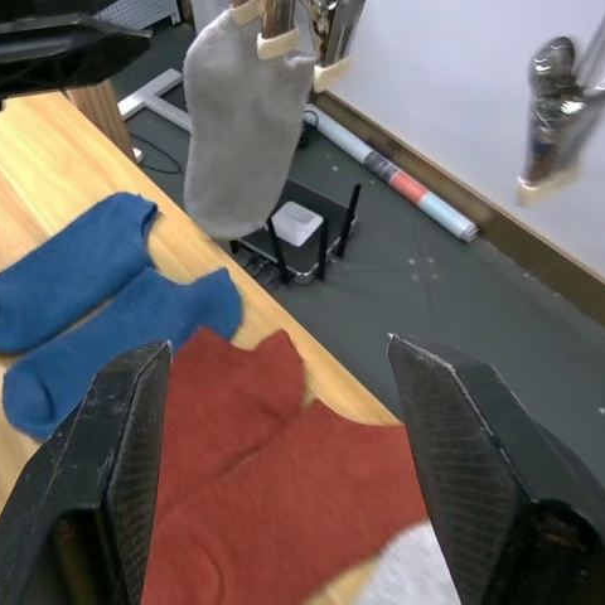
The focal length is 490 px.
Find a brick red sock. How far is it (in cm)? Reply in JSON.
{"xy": [323, 497], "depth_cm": 29.0}
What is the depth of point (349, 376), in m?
0.329
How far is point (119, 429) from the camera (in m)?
0.067
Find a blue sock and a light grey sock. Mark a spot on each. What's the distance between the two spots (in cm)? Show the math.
Blue sock: pixel (24, 305), depth ≈ 37.7 cm
Light grey sock: pixel (245, 100), depth ≈ 30.6 cm
Difference in the image plane ≈ 21.3 cm
Depth difference = 37.7 - 30.6 = 7.1 cm
Total distance = sqrt(difference in the image plane^2 + depth difference^2) = sqrt(21.3^2 + 7.1^2) = 22.5 cm
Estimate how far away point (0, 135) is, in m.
0.506
